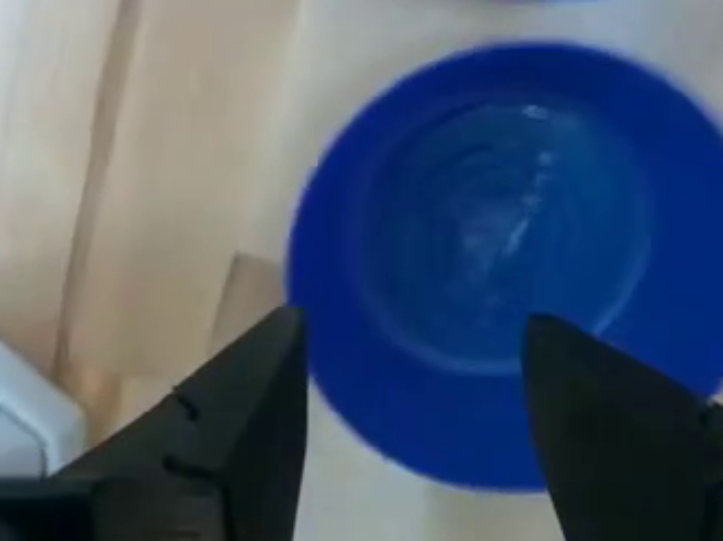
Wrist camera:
<question>In this image, is the blue bowl at (531, 187) less than 6.9 centimetres from the tips of the fingers? Answer yes or no.</question>
<answer>no</answer>
